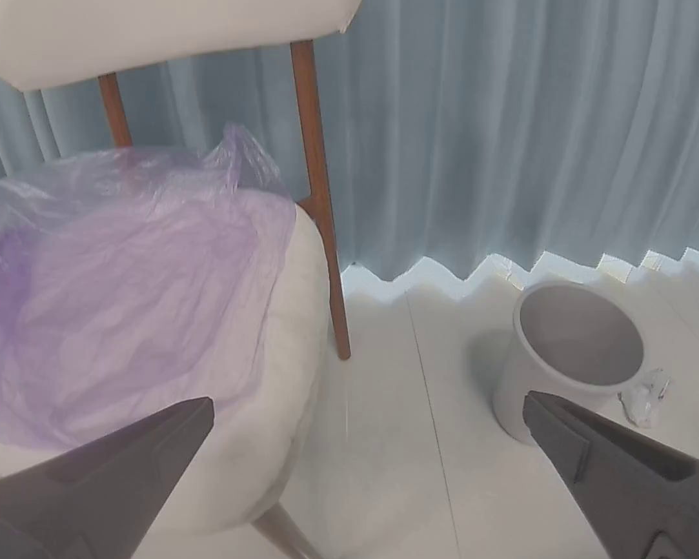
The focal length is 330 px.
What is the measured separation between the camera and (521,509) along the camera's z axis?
1.528 feet

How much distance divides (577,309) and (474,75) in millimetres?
484

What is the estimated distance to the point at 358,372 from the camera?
2.322 feet

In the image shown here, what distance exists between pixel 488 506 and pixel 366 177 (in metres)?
0.661

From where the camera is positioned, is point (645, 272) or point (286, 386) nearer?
point (286, 386)

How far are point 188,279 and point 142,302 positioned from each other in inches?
1.67

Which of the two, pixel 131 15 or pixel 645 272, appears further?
pixel 645 272

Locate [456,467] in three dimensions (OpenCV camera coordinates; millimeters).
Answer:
(184, 335, 538)

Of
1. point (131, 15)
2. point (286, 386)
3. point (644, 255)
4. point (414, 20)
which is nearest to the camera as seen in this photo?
point (286, 386)

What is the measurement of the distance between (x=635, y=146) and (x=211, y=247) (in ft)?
3.004

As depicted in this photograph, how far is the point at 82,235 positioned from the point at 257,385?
282mm

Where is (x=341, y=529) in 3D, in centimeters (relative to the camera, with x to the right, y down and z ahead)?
(-1.6, 39.7, 46.7)

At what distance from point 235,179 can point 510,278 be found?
80.1 centimetres

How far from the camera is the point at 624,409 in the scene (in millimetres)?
553

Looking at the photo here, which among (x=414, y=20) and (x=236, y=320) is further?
(x=414, y=20)

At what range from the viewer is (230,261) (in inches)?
10.78

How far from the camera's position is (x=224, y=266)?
0.880 feet

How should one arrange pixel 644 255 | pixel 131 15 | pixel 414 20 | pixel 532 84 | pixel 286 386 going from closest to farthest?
1. pixel 286 386
2. pixel 131 15
3. pixel 414 20
4. pixel 532 84
5. pixel 644 255

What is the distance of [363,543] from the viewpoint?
0.450 metres

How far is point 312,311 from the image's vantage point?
24.6cm

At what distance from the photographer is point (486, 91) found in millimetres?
541

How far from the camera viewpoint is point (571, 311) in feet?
1.730

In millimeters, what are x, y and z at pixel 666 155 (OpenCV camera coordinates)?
(846, -302, 625)
